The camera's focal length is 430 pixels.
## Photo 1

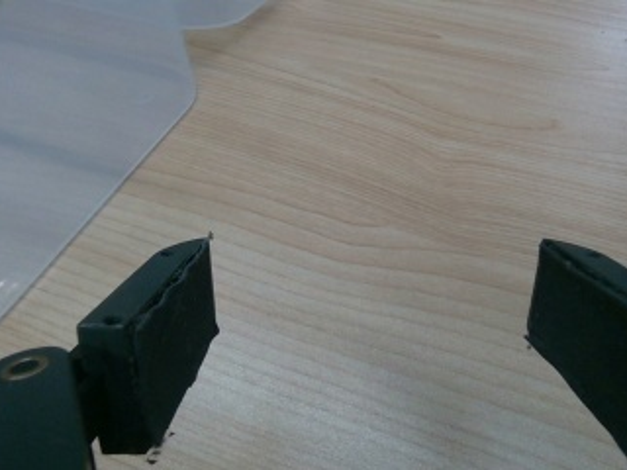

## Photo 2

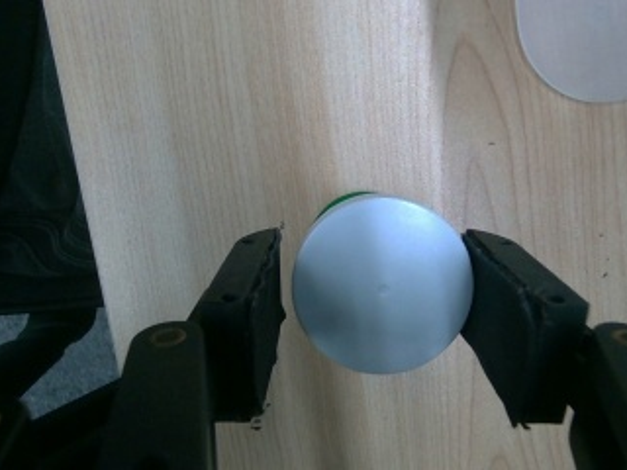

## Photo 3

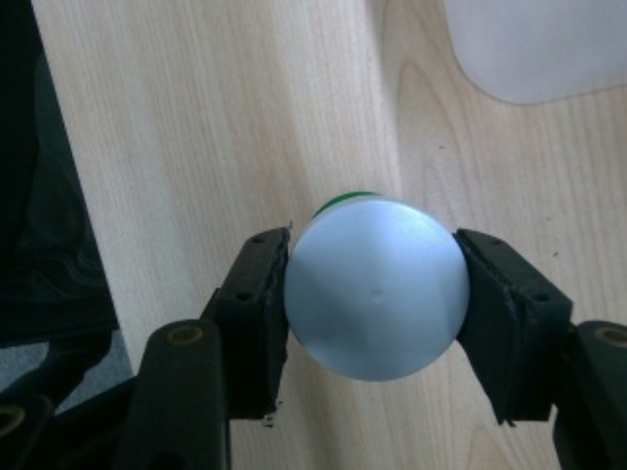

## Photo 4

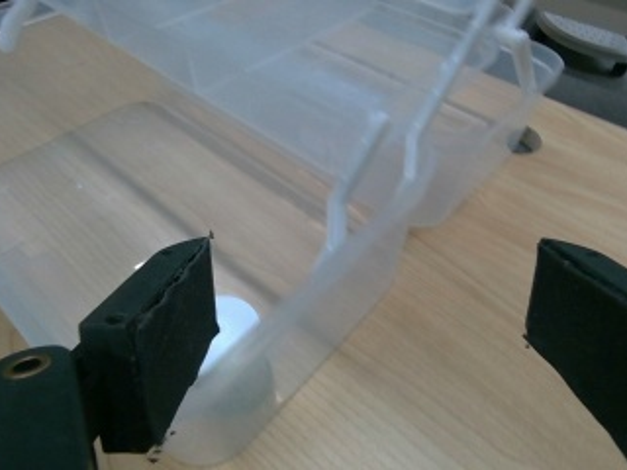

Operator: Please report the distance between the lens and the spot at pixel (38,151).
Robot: About 36.6 cm
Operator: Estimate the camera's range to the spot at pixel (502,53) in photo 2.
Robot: About 13.6 cm
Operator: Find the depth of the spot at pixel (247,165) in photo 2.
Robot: About 14.6 cm
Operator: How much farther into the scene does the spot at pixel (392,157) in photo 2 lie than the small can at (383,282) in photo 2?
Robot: About 5.6 cm
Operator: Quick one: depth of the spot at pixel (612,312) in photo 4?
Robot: About 7.0 cm
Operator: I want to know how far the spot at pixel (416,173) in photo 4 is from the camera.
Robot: About 19.9 cm
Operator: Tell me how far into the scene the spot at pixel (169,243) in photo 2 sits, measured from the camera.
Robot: About 15.1 cm
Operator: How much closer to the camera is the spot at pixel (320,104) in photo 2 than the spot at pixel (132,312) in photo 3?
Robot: 3.4 cm
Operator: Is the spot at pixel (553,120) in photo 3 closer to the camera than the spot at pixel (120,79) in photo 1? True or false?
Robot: True
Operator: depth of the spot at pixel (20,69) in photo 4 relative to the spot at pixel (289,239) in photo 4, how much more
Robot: About 15.3 cm
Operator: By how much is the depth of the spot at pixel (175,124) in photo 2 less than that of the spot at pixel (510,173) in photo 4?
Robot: 20.4 cm
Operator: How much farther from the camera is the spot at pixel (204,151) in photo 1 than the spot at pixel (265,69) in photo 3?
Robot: 4.1 cm
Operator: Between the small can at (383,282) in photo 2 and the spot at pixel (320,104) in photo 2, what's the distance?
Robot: About 7.7 cm
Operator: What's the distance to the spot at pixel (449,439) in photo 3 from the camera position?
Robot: About 17.2 cm
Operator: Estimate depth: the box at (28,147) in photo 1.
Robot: About 21.0 cm
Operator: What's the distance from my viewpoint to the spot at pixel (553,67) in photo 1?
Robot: About 23.6 cm
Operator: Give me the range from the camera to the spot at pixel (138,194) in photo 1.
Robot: About 18.9 cm
